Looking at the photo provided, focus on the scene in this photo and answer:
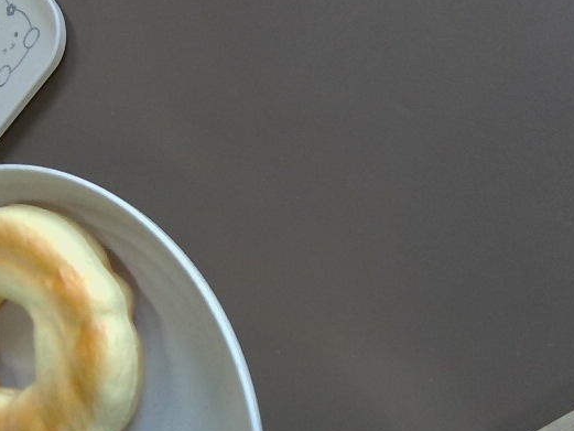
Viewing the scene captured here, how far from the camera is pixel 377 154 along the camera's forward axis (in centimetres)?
28.7

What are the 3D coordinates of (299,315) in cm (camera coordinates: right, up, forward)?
(0.7, -6.0, 30.7)

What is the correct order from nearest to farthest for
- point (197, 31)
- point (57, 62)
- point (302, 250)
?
1. point (302, 250)
2. point (197, 31)
3. point (57, 62)

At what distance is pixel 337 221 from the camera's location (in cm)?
29.7

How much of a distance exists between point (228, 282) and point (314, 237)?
6.2 cm

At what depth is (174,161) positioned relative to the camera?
0.339m

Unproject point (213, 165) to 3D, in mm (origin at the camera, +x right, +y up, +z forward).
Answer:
(-48, 32, 328)

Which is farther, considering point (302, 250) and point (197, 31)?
point (197, 31)

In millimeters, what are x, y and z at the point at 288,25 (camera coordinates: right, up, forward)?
(1, 114, 306)

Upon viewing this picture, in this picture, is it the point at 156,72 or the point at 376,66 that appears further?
the point at 156,72

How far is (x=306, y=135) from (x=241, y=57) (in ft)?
0.219

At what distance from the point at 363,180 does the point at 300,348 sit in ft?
0.351

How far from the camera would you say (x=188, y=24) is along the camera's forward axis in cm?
33.5

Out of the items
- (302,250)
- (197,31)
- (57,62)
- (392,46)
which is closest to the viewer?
(392,46)

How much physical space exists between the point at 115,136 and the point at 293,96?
13.8 centimetres

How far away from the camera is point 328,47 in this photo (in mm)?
298

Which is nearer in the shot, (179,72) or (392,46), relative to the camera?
(392,46)

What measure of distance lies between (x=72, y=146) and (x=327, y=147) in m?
0.203

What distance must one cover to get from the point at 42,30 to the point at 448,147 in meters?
0.296

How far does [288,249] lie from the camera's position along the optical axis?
31.0 centimetres

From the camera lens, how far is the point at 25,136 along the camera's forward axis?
39.7 cm

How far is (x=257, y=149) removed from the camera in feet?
1.040

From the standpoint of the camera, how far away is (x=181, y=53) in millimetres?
338
